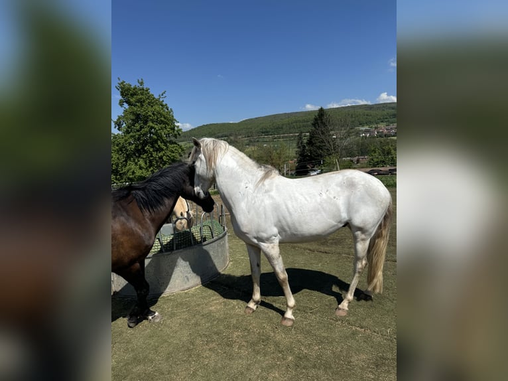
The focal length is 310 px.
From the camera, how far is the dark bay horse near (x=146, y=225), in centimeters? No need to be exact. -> 304 cm or so.
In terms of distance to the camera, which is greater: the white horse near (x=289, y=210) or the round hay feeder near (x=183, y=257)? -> The round hay feeder is more distant.
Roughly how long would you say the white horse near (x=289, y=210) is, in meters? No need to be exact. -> Looks like 2.09 m.
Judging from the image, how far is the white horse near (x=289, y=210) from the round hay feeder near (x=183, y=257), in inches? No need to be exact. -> approx 62 in
